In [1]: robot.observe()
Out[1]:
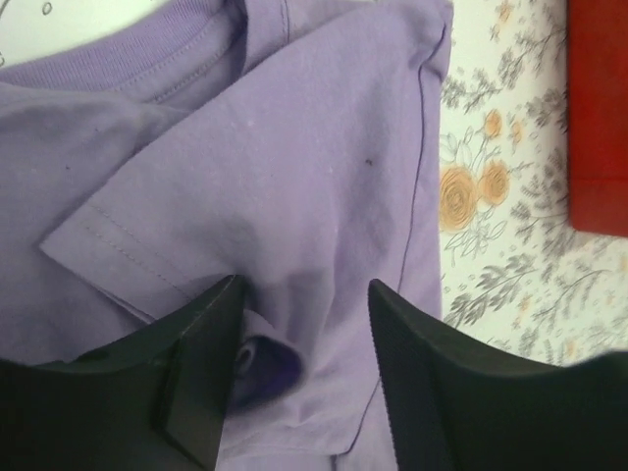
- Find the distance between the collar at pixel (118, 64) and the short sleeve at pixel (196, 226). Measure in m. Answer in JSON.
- {"answer_m": 0.062}
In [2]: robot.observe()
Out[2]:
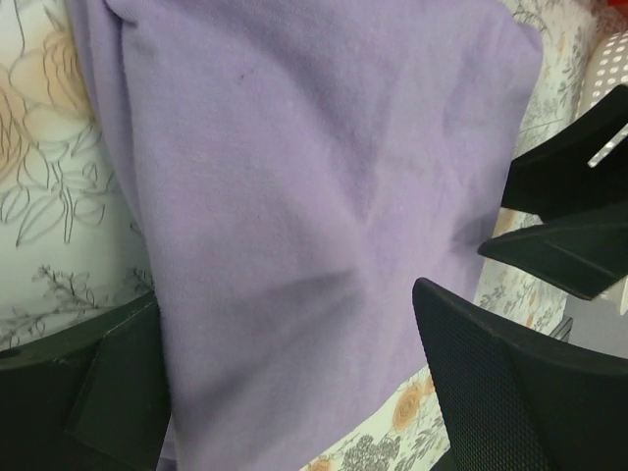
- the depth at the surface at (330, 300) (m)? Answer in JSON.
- {"answer_m": 0.172}
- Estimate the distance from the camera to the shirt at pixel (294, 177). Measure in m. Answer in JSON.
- {"answer_m": 0.143}
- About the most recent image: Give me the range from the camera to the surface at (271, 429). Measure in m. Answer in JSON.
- {"answer_m": 0.159}
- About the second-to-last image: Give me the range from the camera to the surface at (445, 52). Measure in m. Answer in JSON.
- {"answer_m": 0.186}
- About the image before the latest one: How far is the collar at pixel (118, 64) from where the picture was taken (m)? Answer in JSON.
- {"answer_m": 0.132}
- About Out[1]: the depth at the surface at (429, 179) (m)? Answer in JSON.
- {"answer_m": 0.202}
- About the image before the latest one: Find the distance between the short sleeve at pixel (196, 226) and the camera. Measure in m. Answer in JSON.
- {"answer_m": 0.136}
